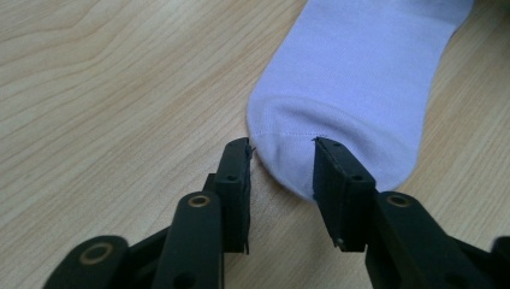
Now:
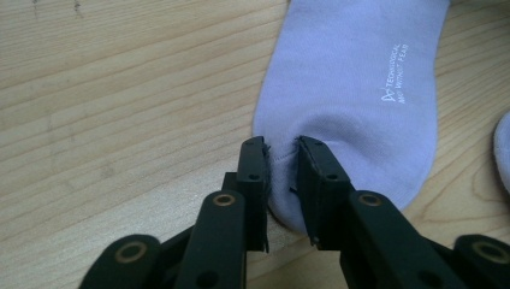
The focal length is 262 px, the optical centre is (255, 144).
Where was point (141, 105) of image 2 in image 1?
out of view
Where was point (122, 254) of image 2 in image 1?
on the gripper
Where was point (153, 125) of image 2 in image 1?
out of view
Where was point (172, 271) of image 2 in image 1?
on the gripper
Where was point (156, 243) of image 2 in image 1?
on the gripper
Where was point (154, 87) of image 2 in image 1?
out of view
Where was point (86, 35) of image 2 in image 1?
out of view
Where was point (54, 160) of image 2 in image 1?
out of view
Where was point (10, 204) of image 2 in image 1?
out of view
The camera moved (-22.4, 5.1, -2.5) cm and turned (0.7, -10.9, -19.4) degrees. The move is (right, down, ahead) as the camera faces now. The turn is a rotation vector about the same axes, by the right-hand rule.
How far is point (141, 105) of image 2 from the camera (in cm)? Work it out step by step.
Same point in image 1: out of view, so can't triangulate
Depth by eye ≈ 12.4 cm
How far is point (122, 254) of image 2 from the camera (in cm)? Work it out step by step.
Same point in image 1: it moves with the camera, so can't triangulate
Depth by eye ≈ 5.5 cm
